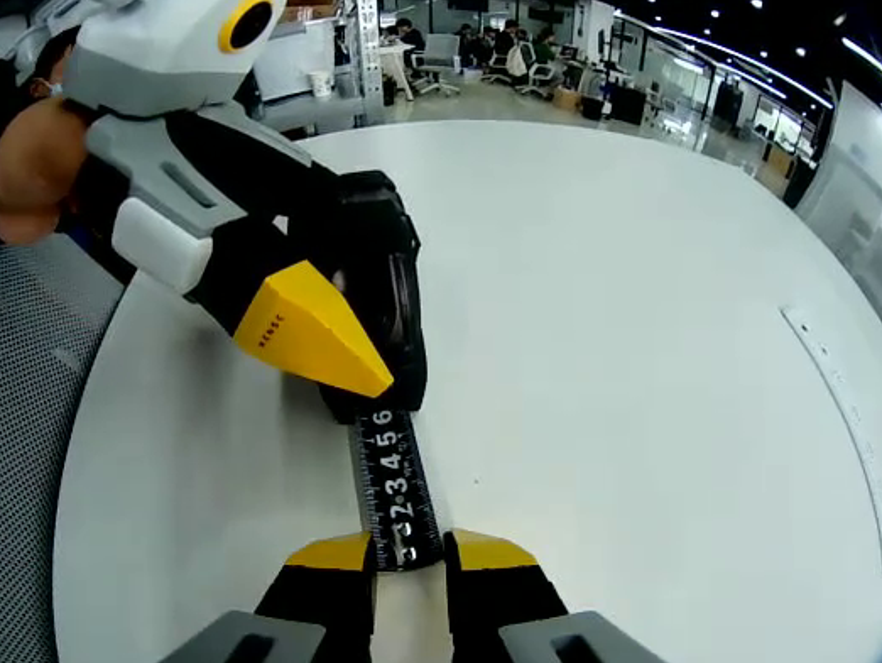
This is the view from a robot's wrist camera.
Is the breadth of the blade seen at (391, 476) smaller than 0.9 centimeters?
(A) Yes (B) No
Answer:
B
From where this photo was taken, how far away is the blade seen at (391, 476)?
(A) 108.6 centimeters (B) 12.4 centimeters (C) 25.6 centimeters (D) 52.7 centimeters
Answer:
B
